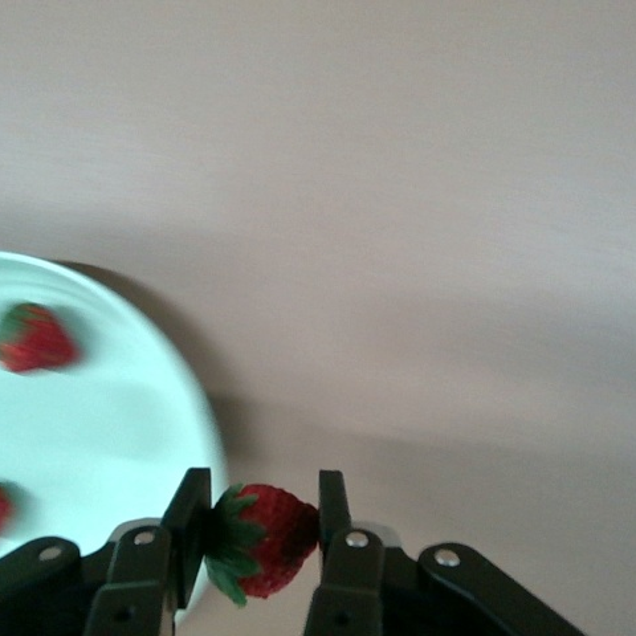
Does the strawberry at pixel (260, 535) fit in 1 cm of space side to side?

No

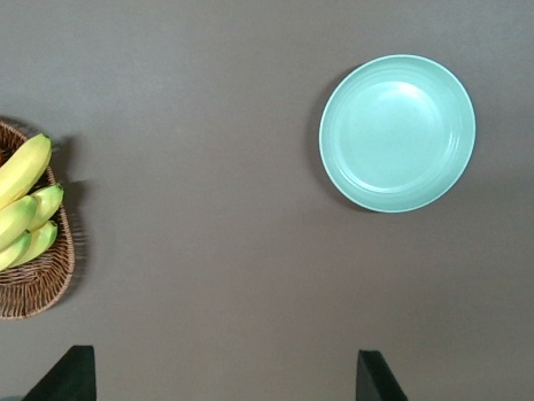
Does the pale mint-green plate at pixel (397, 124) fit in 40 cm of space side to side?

Yes

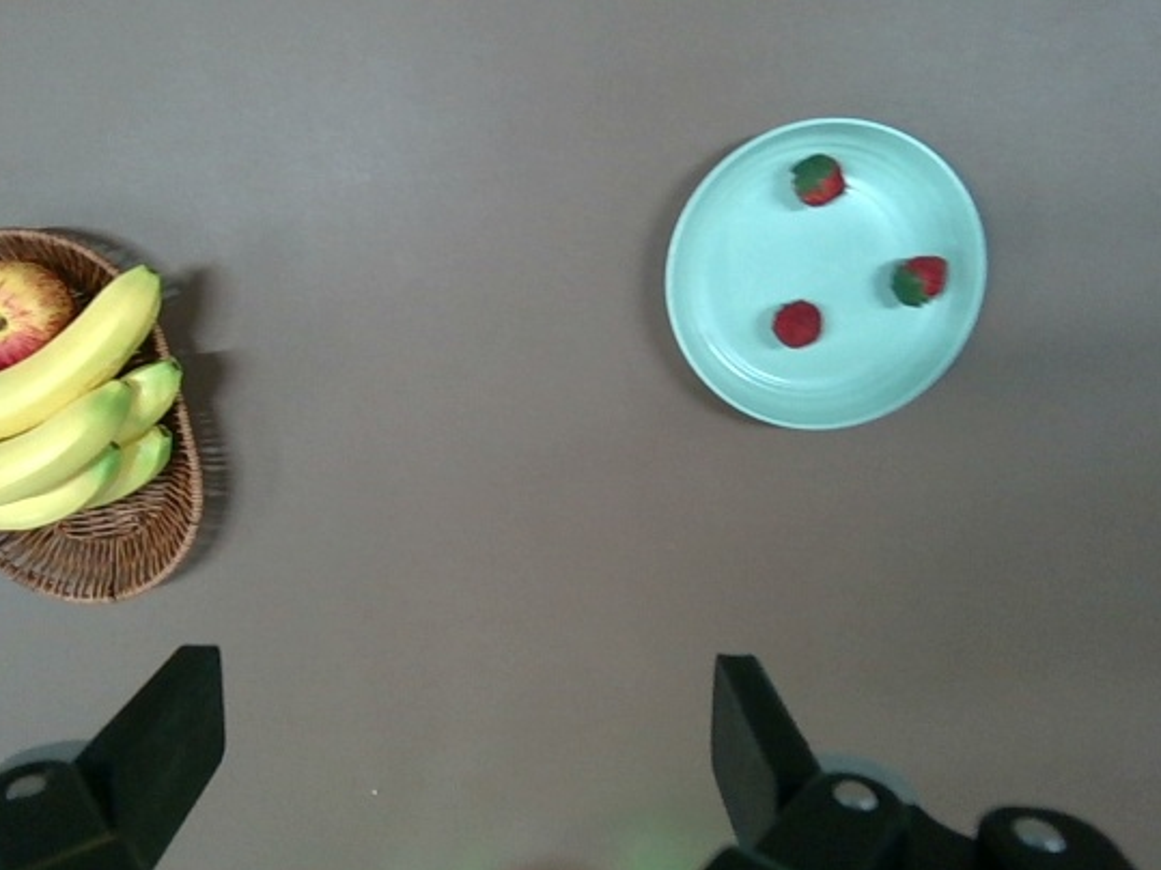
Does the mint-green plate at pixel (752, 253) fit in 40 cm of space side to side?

Yes

